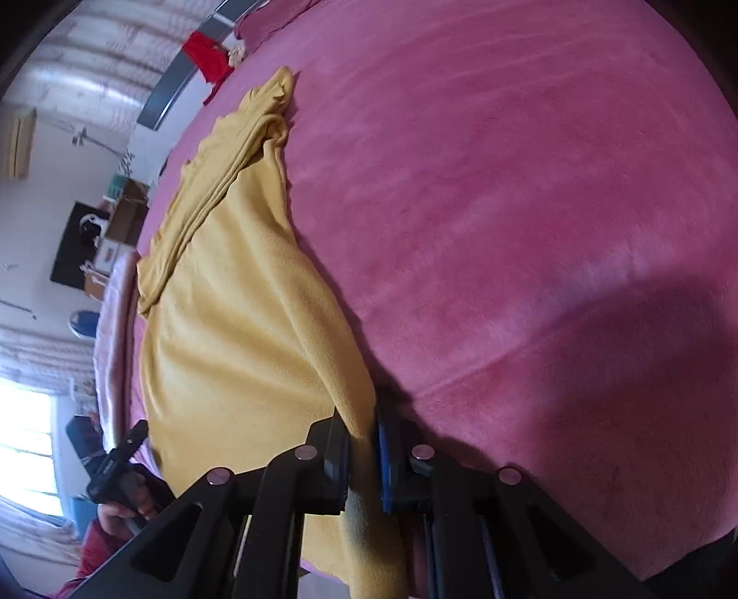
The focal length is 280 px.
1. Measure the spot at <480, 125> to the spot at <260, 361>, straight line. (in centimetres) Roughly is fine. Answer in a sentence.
The Euclidean distance from the spot at <480, 125> to the spot at <260, 361> measures 17 cm.
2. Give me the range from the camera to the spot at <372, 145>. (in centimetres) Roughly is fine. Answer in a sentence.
The range from the camera to the spot at <372, 145> is 14 cm.
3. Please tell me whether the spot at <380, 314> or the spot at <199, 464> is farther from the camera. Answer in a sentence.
Of the pair the spot at <380, 314> and the spot at <199, 464>, the one farther out is the spot at <199, 464>.
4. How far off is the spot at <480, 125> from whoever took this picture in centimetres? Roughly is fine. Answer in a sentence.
The camera sees the spot at <480, 125> at a depth of 10 cm.
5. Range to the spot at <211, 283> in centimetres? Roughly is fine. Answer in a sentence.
Measured from the camera, the spot at <211, 283> is 21 cm away.
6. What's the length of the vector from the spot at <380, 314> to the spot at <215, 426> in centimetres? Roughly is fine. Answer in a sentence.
The estimated distance from the spot at <215, 426> to the spot at <380, 314> is 15 cm.
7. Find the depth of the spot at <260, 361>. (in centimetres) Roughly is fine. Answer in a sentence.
The distance between the camera and the spot at <260, 361> comes out to 15 cm.
